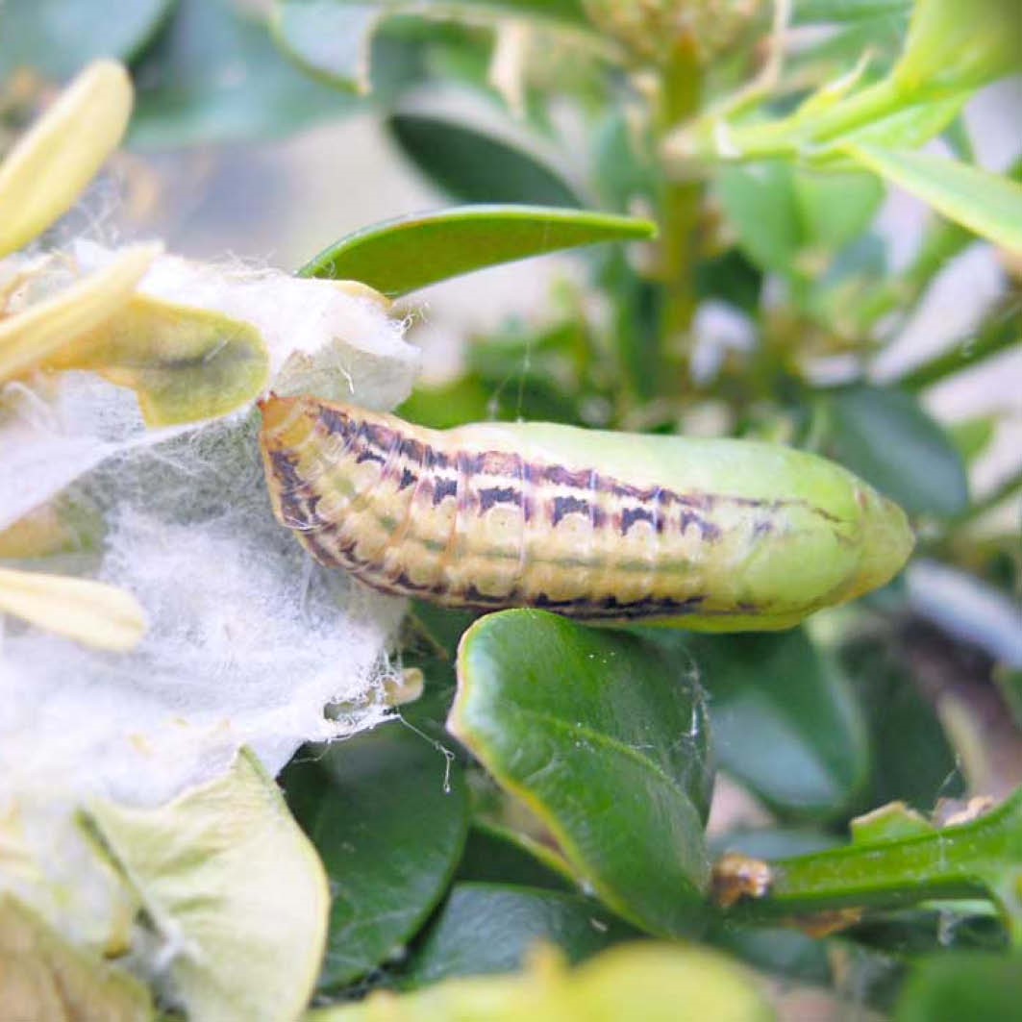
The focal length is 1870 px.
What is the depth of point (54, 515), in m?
0.062
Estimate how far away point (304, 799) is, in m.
0.065
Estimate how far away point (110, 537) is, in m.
0.064
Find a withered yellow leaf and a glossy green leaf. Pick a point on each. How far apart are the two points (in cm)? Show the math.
Withered yellow leaf: pixel (174, 360), depth ≈ 5.9 cm
Glossy green leaf: pixel (461, 242), depth ≈ 6.4 cm
Difference across the image ≈ 1.0 cm
Depth difference = 6.4 - 5.9 = 0.5 cm
Total distance = √(difference across the image² + depth difference²) = √(1.0² + 0.5²) = 1.1 cm
